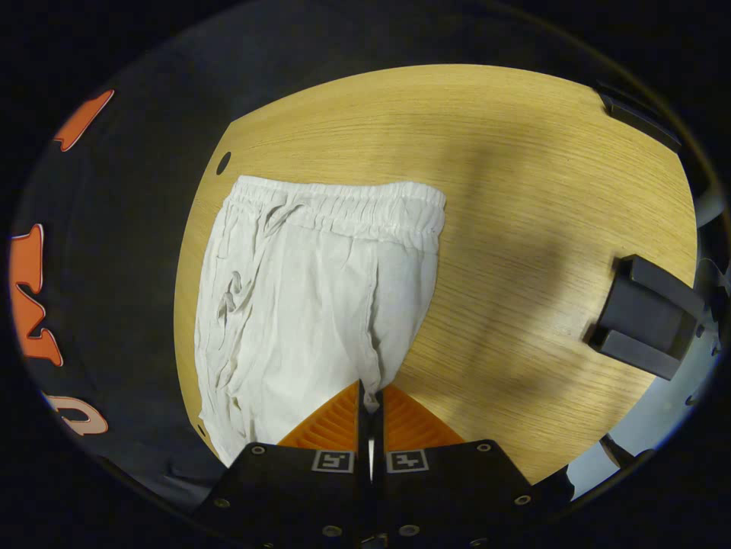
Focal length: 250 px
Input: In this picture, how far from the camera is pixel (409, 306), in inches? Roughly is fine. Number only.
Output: 6
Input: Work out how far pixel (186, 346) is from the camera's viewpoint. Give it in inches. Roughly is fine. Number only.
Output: 17
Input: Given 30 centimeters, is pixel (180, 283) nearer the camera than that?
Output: No
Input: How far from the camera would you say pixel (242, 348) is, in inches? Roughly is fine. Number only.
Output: 10
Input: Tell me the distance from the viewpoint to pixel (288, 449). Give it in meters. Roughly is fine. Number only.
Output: 0.06
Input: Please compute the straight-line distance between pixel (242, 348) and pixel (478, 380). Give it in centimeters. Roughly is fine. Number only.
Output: 24
